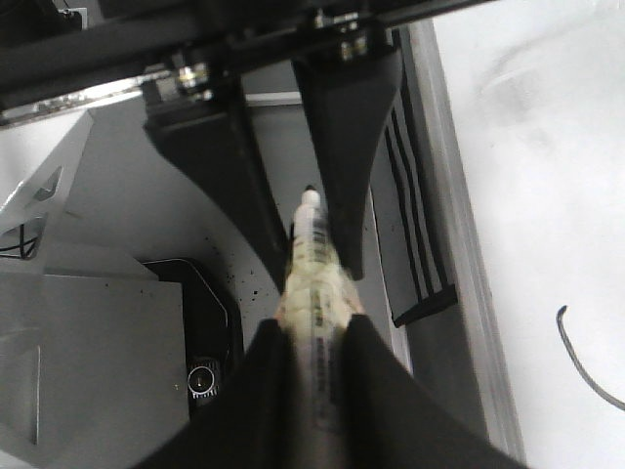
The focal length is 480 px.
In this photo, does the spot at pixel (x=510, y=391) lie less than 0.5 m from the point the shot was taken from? yes
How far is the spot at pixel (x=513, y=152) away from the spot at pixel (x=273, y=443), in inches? 10.0 in
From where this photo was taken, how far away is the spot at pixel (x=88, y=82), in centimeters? 10.7 cm
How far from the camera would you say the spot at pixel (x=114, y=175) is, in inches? 47.9 in
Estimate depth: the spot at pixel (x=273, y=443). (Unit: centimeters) 7.7 cm
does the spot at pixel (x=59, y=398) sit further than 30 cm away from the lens yes
